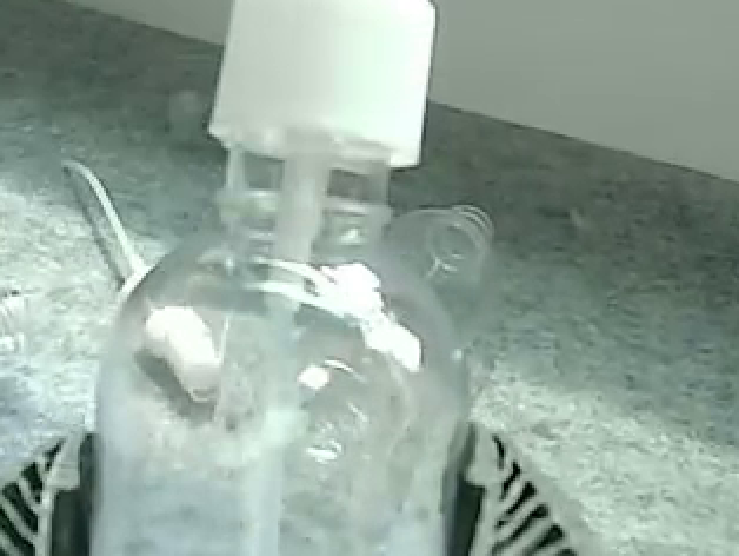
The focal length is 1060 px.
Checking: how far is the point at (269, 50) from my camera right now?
I'd estimate 10.6 centimeters.
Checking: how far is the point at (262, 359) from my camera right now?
I'd estimate 10.4 centimeters.
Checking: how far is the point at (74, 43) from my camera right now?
I'd estimate 50.3 centimeters.
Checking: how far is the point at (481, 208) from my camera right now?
I'd estimate 41.3 centimeters.
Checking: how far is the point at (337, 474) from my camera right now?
I'd estimate 10.6 centimeters.
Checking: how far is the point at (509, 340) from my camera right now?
I'd estimate 34.7 centimeters.
